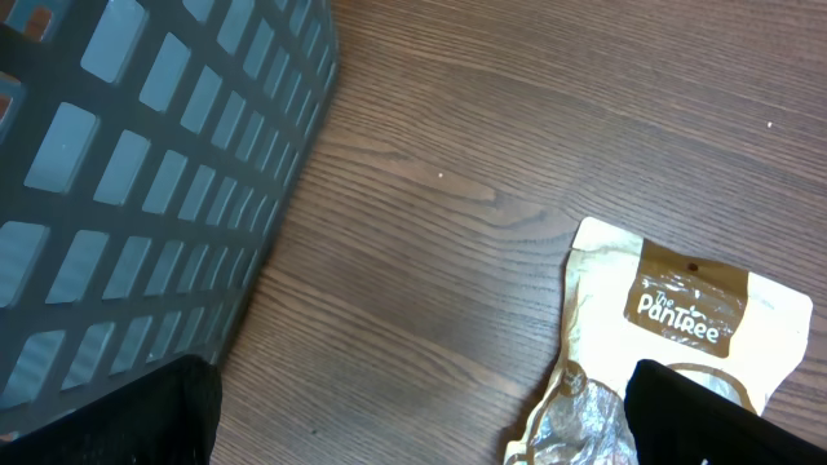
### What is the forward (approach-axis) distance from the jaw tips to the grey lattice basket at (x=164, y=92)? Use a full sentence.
Ignoring sideways offset, the grey lattice basket at (x=164, y=92) is ahead of the fingertips along the tool axis by 8.6 centimeters.

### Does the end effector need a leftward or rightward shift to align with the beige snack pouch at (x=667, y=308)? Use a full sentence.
To grasp the beige snack pouch at (x=667, y=308), the jaws have to slide right.

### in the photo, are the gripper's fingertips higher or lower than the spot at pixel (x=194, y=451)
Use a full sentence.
In the photo, the gripper's fingertips appear higher than the spot at pixel (x=194, y=451).

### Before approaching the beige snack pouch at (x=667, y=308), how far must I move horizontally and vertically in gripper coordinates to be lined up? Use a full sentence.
The alignment correction needed for the beige snack pouch at (x=667, y=308) in the gripper's frame is 16.6 centimeters to the right and 9.2 centimeters down.

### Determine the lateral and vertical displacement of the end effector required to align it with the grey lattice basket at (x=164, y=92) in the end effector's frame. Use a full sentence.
The sideways and vertical offset from the gripper's axis to the grey lattice basket at (x=164, y=92) is 8.9 centimeters to the left and 5.2 centimeters up.

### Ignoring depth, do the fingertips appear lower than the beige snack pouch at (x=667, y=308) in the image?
Yes.

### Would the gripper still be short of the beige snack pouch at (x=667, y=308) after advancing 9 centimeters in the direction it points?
Yes

